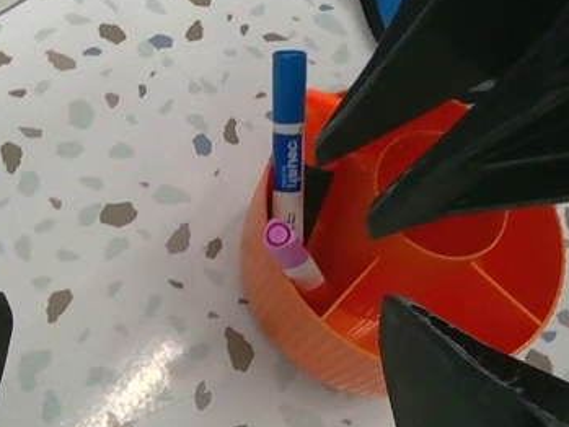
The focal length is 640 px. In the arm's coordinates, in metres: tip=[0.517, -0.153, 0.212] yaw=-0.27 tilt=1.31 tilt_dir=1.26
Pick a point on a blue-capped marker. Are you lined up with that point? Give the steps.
Blue-capped marker: at (289, 131)
Going straight down, the gripper lands at: (136, 421)
Gap right in the picture ~ 0.053 m
Gap up in the picture ~ 0.110 m
Picture right, in the arm's axes = (cos(yaw), sin(yaw)) = (cos(-0.27), sin(-0.27)) = (0.964, -0.267)
Picture up, in the arm's axes = (-sin(yaw), cos(yaw)) = (0.267, 0.964)
Move = gap right * picture right + gap up * picture up = 0.053 * (0.964, -0.267) + 0.110 * (0.267, 0.964) = (0.080, 0.092) m
Goal = tip + move = (0.517, -0.153) + (0.080, 0.092) = (0.597, -0.061) m
Distance to move = sqrt(0.080**2 + 0.092**2) = 0.122 m
Lined up (within 0.02 m)? 0.122 >= 0.02, so no
